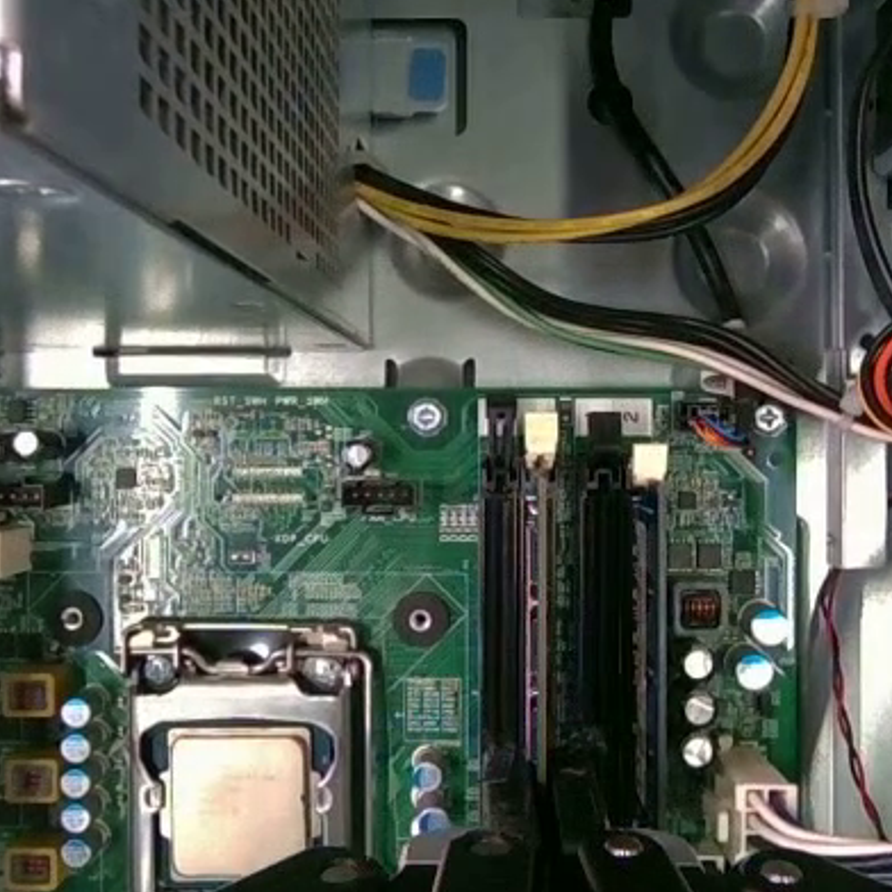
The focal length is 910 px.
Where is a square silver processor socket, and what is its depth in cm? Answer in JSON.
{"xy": [237, 815], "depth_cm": 18.7}
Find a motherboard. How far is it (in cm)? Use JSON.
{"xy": [105, 651], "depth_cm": 19.3}
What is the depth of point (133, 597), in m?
0.193
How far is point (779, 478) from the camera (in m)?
0.192
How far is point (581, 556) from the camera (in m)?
0.182
